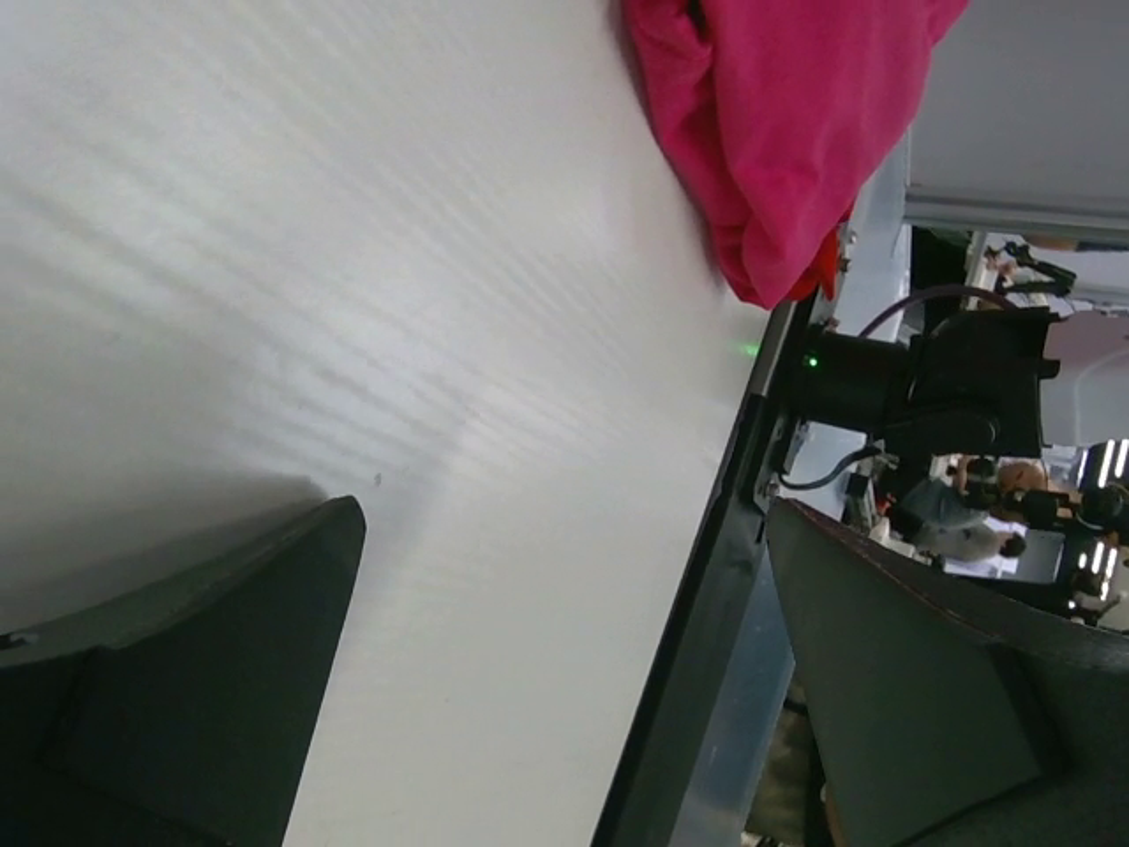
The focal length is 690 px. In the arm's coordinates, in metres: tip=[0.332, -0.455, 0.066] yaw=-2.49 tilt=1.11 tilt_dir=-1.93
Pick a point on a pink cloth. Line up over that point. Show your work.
Pink cloth: pixel (782, 101)
Spot straight below the gripper: (404, 480)
Error right in the picture ≈ 0.139 m
Error up in the picture ≈ 0.094 m
Picture right, in the arm's axes = (cos(yaw), sin(yaw)) = (cos(-2.49), sin(-2.49)) = (-0.795, -0.606)
Picture up, in the arm's axes = (-sin(yaw), cos(yaw)) = (0.606, -0.795)
Move = error right × picture right + error up × picture up = 0.139 × (-0.795, -0.606) + 0.094 × (0.606, -0.795) = (-0.054, -0.159) m
Goal = tip + move = (0.332, -0.455) + (-0.054, -0.159) = (0.278, -0.614) m
Distance to move = √((-0.054)² + (-0.159)²) = 0.168 m
Lined up already (within 0.02 m)? 0.168 ≥ 0.02, so no
